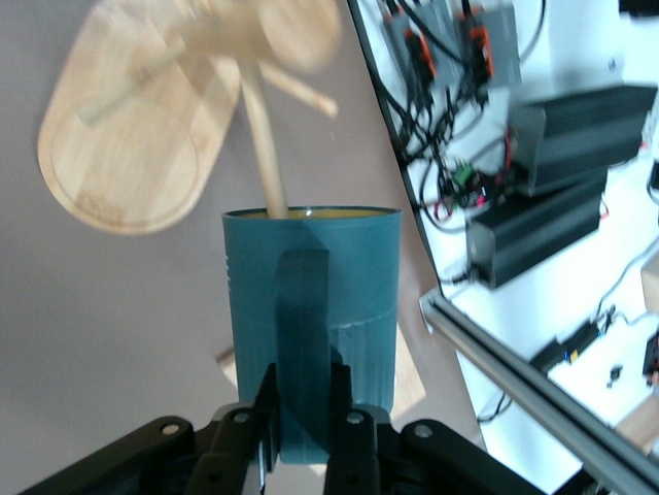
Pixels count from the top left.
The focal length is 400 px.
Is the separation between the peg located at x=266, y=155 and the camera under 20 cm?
no
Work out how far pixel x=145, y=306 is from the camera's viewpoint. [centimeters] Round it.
44 cm
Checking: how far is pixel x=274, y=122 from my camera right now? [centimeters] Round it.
42 cm
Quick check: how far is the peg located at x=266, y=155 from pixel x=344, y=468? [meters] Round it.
0.27 m
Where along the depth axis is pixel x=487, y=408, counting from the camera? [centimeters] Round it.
92 cm
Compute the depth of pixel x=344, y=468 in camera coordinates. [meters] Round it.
0.09 m
